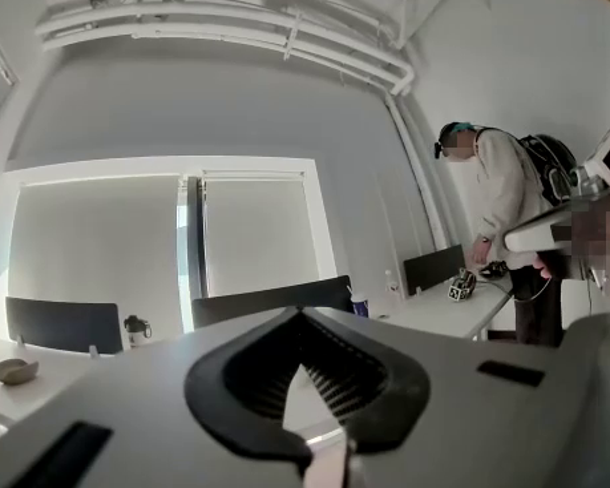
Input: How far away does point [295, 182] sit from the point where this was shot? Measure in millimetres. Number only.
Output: 1401
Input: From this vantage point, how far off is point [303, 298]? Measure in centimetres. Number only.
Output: 98.7
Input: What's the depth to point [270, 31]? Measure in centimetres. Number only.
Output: 105.2
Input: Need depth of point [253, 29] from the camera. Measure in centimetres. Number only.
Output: 97.5
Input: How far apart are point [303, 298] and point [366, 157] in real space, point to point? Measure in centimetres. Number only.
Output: 119.9
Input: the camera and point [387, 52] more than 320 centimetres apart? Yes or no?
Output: No
